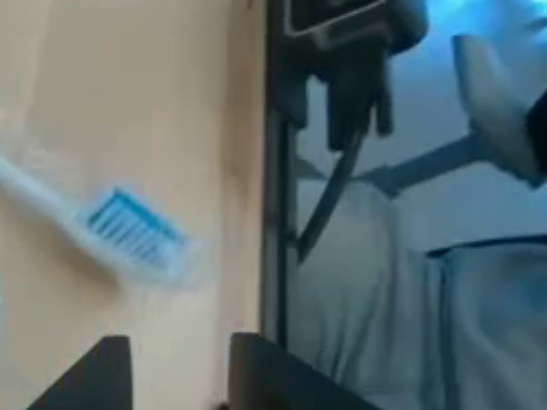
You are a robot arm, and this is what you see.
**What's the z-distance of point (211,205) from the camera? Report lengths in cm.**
22.7 cm

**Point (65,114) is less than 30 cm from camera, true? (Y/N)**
Y

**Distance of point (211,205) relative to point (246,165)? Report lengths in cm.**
2.9 cm

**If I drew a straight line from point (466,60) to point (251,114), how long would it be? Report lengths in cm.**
59.2 cm

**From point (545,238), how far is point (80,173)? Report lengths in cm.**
81.6 cm

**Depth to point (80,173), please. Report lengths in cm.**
18.3 cm

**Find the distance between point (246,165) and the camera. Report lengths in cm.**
25.1 cm

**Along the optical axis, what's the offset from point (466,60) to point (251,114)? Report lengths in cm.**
-54.4 cm

